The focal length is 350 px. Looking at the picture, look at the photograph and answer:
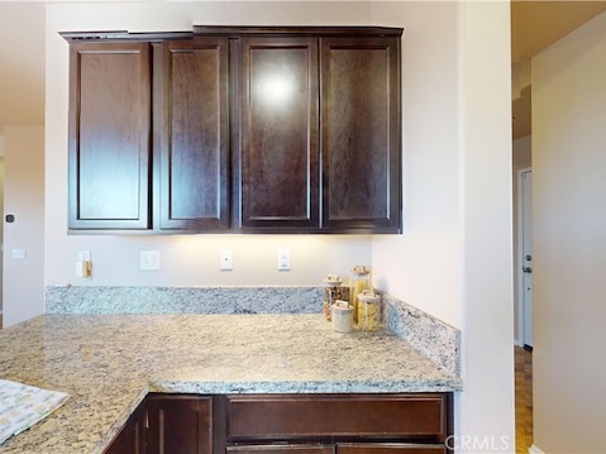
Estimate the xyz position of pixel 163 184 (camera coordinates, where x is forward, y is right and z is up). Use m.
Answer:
(1.57, -0.66, 0.20)

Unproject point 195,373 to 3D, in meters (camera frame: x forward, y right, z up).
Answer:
(1.15, -0.37, -0.50)

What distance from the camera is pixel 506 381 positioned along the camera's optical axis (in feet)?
4.01

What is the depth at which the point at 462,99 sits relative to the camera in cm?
123

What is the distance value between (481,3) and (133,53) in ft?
4.65

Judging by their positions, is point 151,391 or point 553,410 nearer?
point 151,391

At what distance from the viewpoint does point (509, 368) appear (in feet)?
4.00

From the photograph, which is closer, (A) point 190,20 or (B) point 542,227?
(A) point 190,20

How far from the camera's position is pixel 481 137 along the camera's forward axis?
1219mm

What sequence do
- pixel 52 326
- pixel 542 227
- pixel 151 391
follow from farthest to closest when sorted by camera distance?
pixel 542 227 > pixel 52 326 > pixel 151 391

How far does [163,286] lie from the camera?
1.88 metres

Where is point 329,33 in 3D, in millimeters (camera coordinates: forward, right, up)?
(1621, 112, 883)

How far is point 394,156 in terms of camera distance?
1.64 meters

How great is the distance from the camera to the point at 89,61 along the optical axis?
1553 mm

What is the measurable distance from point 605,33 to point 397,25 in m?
1.09

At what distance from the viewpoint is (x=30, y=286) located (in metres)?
3.97

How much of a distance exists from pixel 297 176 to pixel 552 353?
6.14 ft

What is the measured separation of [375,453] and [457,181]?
0.96 m

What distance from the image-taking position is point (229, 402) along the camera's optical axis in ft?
3.73

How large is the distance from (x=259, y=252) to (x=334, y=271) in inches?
16.9

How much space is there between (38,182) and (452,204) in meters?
4.79

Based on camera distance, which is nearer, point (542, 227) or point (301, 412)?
point (301, 412)

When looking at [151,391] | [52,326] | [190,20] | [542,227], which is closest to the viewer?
[151,391]
